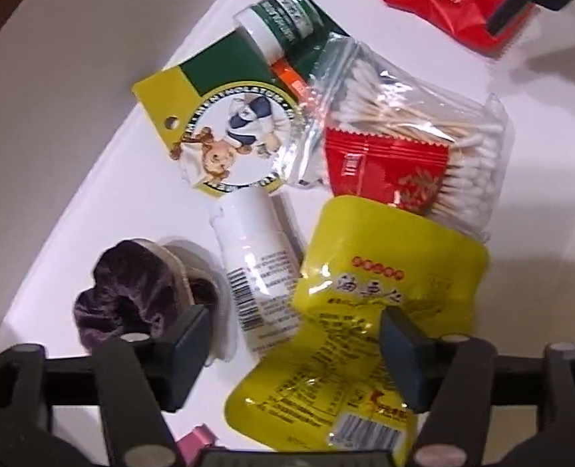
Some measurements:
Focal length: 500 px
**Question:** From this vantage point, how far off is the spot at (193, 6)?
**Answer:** 25.3 centimetres.

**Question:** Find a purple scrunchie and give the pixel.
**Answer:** (132, 297)

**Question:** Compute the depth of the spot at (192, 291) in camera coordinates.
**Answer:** 21.0 centimetres.

